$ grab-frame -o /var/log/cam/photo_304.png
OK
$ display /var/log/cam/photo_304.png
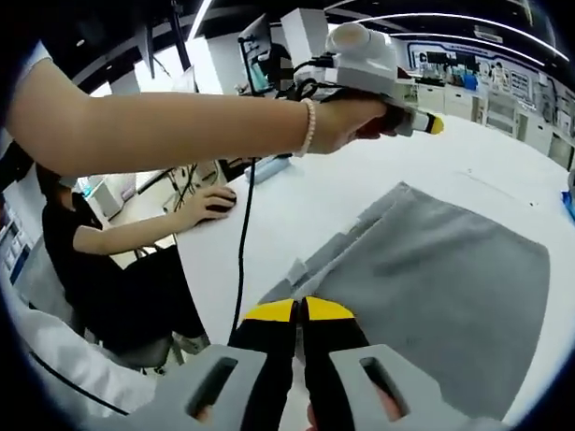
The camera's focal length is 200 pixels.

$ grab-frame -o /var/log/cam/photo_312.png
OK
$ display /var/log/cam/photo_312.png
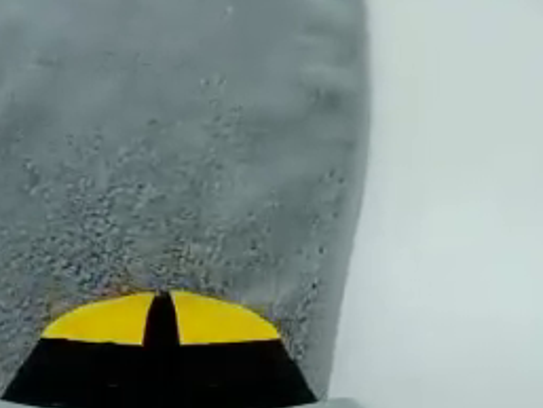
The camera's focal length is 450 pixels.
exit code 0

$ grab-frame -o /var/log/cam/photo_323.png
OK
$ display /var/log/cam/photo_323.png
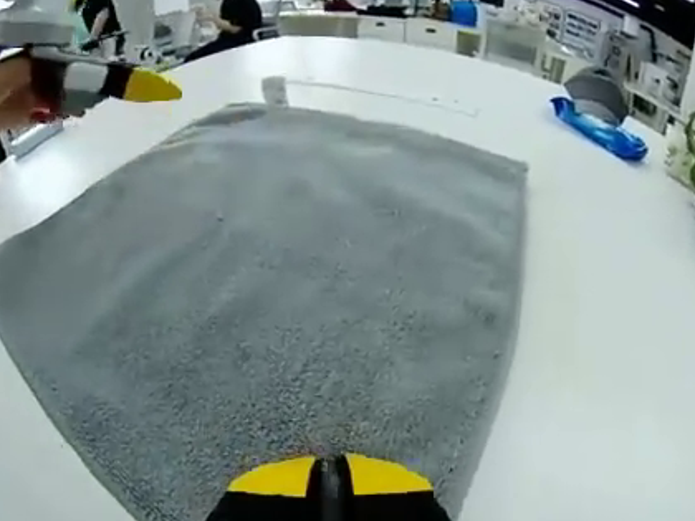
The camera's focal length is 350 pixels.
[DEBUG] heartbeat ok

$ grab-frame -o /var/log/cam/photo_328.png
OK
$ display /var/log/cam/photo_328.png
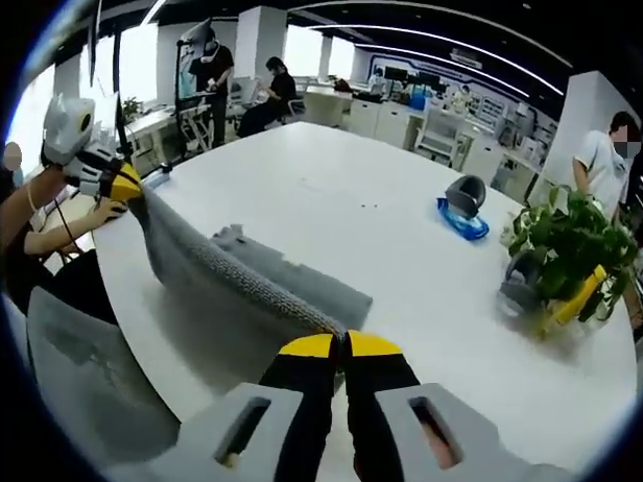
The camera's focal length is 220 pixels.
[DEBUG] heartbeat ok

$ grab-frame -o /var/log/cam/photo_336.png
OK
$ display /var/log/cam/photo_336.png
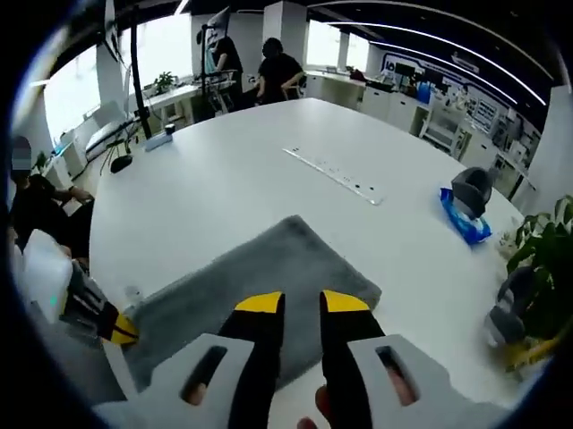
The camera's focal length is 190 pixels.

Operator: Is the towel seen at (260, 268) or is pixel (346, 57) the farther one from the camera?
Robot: Pixel (346, 57).
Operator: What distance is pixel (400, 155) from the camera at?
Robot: The depth is 53.3 cm.
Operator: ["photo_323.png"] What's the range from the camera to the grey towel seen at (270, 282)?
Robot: Depth: 17.7 cm.
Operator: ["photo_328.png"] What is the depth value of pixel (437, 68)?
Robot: It's about 410.2 cm away.
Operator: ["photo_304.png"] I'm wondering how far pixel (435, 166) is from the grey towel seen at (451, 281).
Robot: Estimated: 30.6 cm.
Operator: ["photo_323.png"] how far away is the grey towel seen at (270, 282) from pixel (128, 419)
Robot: roughly 9.8 cm
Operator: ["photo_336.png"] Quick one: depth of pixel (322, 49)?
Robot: It's roughly 395.9 cm from the lens.
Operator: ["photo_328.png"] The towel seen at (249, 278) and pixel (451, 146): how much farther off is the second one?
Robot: About 192.7 cm.
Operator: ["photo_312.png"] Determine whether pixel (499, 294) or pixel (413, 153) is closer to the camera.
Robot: Pixel (499, 294) is closest.
